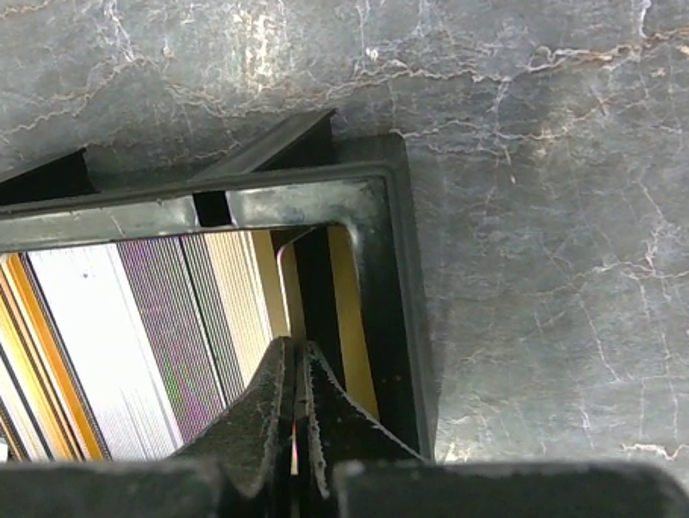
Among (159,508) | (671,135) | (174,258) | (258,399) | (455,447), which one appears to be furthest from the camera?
(455,447)

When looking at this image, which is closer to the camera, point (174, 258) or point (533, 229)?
point (174, 258)

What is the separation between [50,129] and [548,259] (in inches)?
6.83

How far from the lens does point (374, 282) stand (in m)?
0.117

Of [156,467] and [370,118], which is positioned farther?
[370,118]

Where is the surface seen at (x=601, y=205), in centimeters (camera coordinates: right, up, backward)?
(7.3, 1.5, -17.5)

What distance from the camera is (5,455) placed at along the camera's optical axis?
0.909ft

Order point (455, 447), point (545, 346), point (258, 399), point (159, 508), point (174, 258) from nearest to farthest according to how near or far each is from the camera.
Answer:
point (159, 508) → point (258, 399) → point (174, 258) → point (545, 346) → point (455, 447)

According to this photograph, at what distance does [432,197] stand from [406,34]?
0.156 feet

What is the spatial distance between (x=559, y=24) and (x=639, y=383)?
0.114m

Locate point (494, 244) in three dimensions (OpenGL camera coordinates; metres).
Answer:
(0.046, 0.004, -0.187)

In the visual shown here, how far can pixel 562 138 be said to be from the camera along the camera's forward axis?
0.558 feet

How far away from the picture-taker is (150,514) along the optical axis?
0.101ft

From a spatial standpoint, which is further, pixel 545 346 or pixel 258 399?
pixel 545 346

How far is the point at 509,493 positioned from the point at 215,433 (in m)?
0.062

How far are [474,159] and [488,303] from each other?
0.047 m

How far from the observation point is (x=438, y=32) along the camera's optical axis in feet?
0.545

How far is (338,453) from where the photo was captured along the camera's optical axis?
0.079 m

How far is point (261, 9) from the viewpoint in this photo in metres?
0.174

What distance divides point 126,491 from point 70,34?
0.640 feet

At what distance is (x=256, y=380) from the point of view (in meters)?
0.113

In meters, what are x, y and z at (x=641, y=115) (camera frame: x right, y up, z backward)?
(0.078, 0.038, -0.164)

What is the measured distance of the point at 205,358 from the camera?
15.6 centimetres
